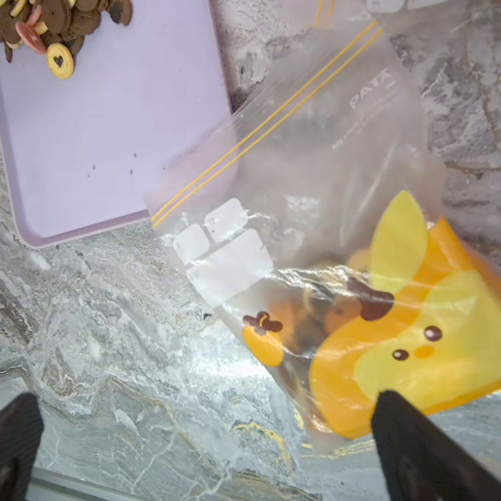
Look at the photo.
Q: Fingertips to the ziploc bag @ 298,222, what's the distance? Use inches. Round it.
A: 5
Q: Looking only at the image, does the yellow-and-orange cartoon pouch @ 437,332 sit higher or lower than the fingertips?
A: Higher
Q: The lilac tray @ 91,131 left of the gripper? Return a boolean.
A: True
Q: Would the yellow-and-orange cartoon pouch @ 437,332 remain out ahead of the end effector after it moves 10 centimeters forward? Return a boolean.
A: False
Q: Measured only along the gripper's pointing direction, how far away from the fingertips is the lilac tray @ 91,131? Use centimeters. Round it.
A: 27
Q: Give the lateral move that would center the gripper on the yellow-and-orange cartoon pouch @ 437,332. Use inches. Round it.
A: right: 4
